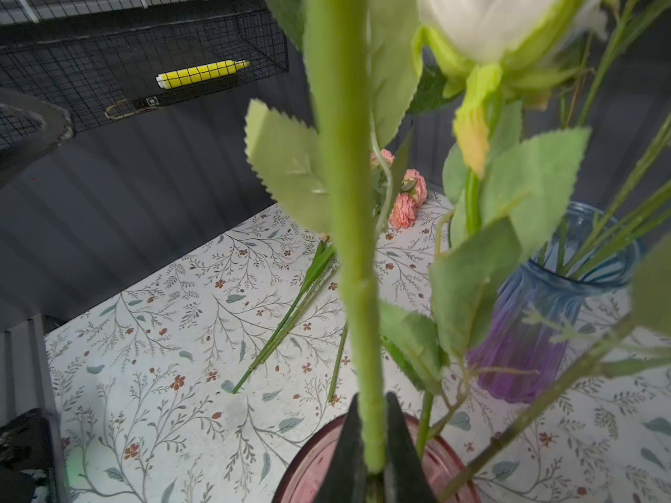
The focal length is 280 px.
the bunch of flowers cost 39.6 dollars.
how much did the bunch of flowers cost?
the bunch of flowers cost 39.6 dollars.
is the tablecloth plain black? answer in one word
no
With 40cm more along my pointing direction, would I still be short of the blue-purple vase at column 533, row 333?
No.
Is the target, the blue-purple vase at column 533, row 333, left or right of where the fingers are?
Right.
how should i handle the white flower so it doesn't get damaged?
hold it gently by the stem and keep pressure off the petals and leaves.
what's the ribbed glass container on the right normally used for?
it's a vase, normally used for holding cut flowers in water.
